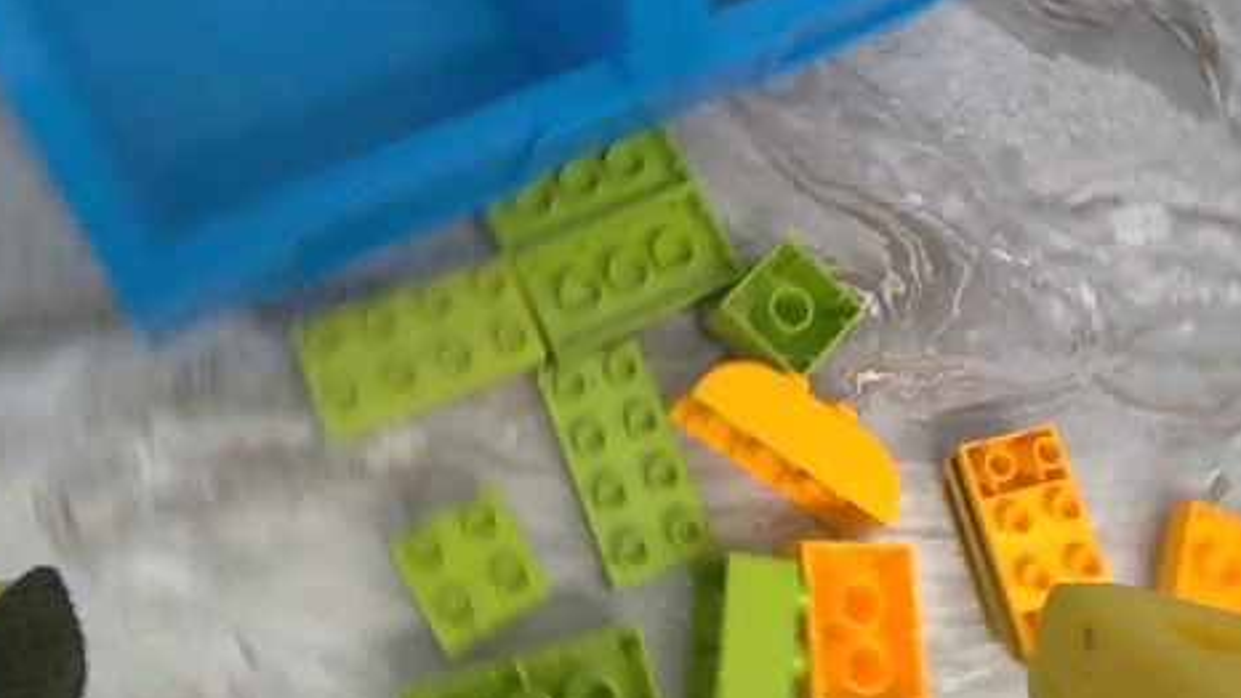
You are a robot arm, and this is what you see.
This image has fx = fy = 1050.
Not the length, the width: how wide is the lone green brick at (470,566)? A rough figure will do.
About 3 cm.
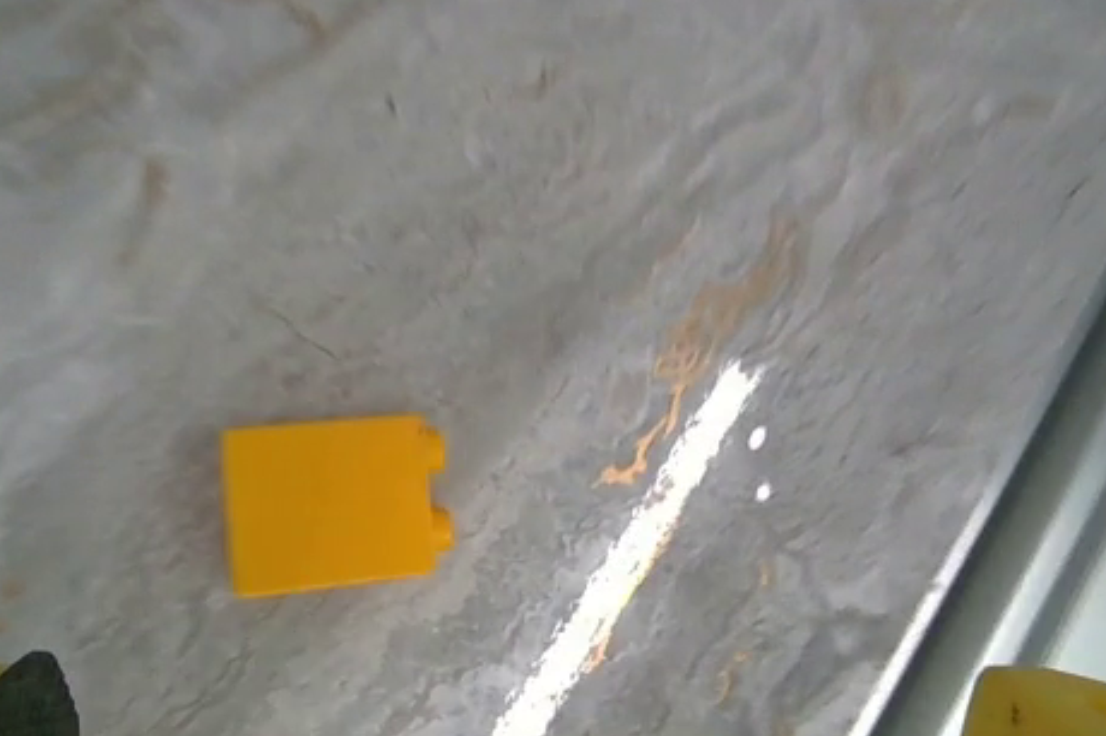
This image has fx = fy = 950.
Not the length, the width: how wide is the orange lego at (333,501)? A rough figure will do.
About 4 cm.
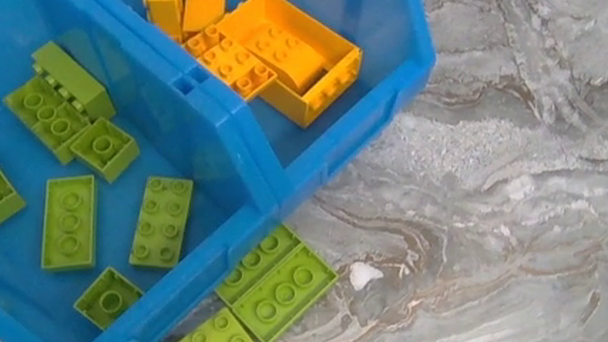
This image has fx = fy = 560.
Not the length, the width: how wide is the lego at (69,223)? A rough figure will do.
About 4 cm.
